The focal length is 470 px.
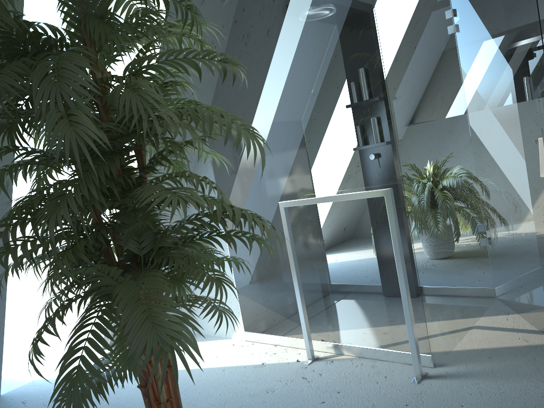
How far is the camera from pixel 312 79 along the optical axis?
233cm

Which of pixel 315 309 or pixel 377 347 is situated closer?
pixel 377 347

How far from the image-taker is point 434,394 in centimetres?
195

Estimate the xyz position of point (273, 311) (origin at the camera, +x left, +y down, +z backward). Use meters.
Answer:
(-0.01, 0.63, -2.78)

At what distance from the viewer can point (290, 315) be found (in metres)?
2.70

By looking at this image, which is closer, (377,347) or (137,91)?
(137,91)

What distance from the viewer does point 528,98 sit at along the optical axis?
203 cm

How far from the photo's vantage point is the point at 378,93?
212cm

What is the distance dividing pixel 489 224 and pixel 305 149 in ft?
4.13

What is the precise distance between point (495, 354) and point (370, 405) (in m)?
0.69

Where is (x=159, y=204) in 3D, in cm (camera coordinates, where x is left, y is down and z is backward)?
(32, 0, -133)

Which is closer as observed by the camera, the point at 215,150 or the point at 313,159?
the point at 313,159

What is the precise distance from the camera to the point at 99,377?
118cm

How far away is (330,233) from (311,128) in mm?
545

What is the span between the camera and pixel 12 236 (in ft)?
3.92

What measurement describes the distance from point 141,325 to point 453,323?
6.81 ft

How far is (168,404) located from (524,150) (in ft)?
6.08

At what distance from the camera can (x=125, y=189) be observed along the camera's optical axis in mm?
1432

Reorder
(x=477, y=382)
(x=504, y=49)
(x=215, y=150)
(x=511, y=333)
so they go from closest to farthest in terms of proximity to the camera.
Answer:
(x=477, y=382)
(x=504, y=49)
(x=511, y=333)
(x=215, y=150)

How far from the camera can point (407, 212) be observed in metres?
2.13

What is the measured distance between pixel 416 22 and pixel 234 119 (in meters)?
2.15

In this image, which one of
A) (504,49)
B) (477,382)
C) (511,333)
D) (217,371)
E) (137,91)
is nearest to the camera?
(137,91)

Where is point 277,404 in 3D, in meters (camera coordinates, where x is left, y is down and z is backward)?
(-0.02, 0.90, -2.11)
